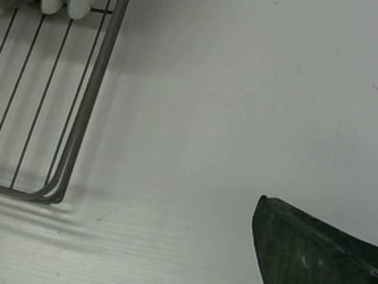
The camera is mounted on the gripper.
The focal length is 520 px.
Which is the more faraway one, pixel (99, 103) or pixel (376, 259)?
Pixel (99, 103).

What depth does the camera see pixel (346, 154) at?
About 46.1 centimeters.

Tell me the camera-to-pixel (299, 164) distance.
About 45.8 centimeters.

